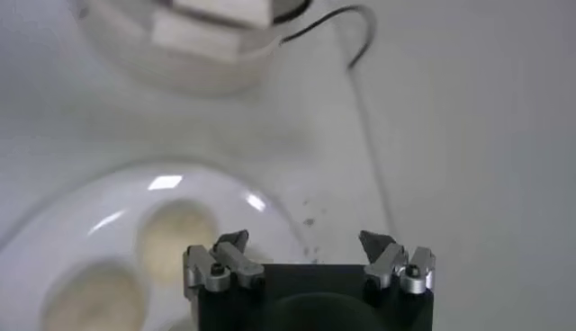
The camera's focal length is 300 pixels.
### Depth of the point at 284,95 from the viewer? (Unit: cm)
43 centimeters

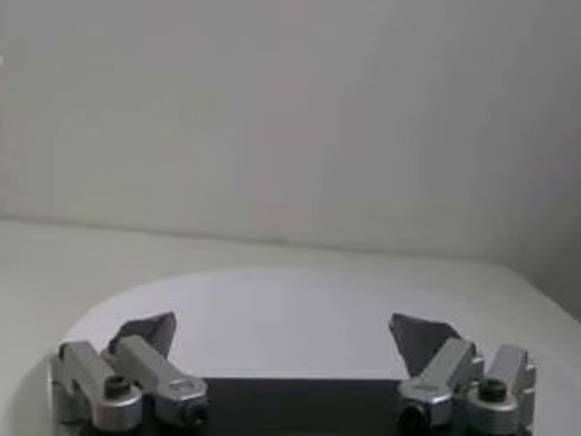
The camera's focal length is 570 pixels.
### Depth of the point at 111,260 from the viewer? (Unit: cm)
58 centimeters

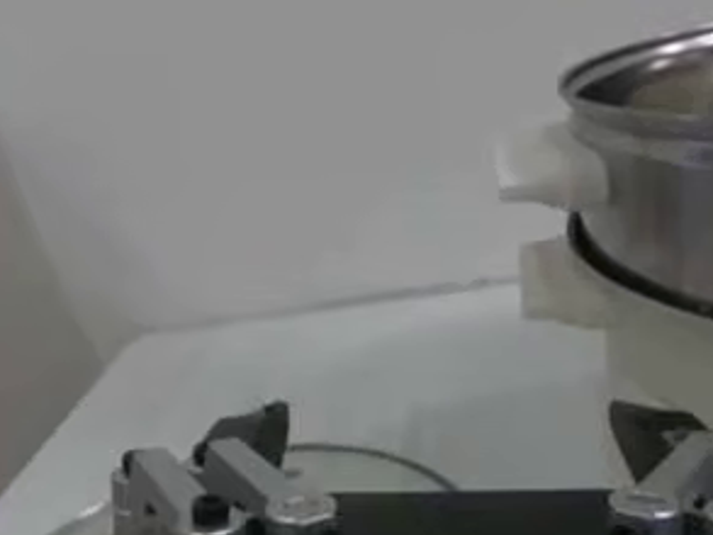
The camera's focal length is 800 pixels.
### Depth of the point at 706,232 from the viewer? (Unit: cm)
26 centimeters

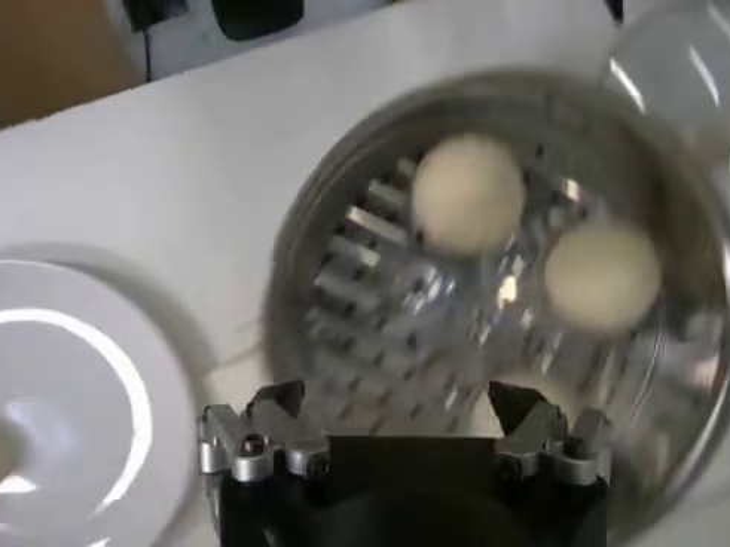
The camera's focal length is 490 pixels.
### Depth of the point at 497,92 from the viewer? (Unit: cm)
31 centimeters

